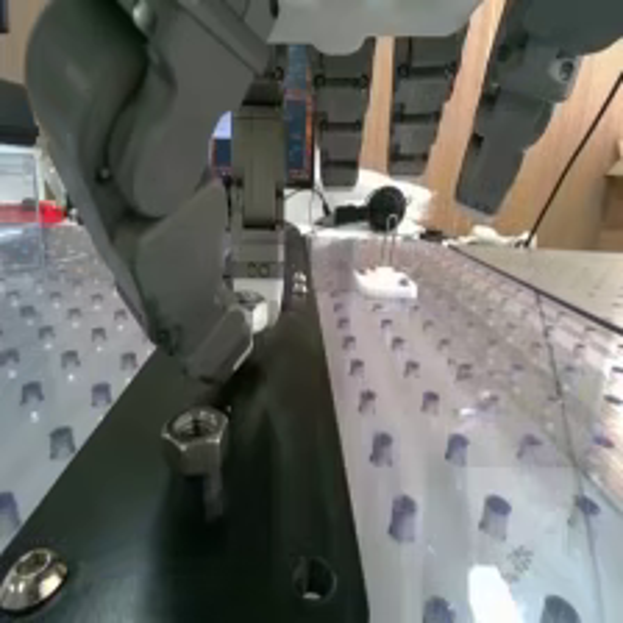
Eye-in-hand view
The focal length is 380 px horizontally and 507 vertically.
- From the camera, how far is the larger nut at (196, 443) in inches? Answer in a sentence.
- The camera is 3.0 inches from the larger nut at (196, 443).
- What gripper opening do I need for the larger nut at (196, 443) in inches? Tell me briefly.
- Approximately 0.5 inches.
